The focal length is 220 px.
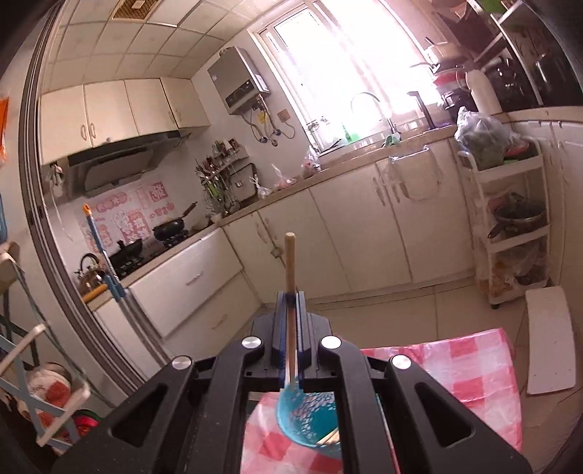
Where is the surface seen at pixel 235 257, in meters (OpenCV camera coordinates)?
(-0.397, 0.097, 1.563)

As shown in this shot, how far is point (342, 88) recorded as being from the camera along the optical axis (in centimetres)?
130.4

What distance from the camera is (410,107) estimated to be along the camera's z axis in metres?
1.153

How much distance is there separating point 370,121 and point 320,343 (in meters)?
1.635

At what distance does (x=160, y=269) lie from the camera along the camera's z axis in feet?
3.507

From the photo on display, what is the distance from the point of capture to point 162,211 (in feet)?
5.622

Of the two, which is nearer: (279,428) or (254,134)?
(279,428)

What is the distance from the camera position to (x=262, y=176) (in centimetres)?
180.4

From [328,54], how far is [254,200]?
1330 millimetres

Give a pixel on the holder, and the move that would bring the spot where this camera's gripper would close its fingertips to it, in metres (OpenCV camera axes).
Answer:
(310, 419), offset (0.024, 0.197, 0.102)

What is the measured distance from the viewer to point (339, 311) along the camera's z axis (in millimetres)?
1305

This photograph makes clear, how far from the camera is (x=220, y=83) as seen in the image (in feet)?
4.621

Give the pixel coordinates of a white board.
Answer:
(550, 343)

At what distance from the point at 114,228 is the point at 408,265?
6.535 feet

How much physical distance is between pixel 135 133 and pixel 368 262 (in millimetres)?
1782

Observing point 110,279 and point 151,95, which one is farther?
point 151,95

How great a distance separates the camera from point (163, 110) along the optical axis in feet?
4.547

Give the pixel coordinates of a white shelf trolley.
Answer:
[510, 226]

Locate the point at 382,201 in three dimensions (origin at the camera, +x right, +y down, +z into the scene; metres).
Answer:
(0.431, -0.199, 0.985)

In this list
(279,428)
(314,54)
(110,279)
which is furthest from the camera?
(314,54)

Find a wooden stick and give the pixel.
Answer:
(290, 255)
